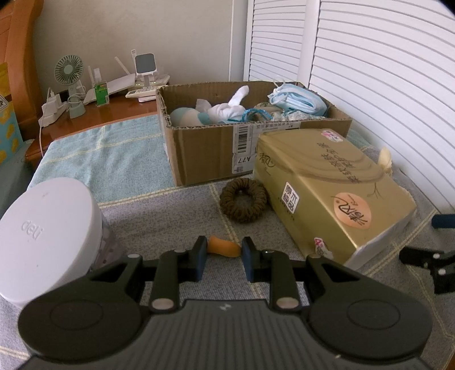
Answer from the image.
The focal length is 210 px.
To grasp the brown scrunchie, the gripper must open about 4.1 centimeters.
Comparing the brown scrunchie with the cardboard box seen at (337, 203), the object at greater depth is the brown scrunchie.
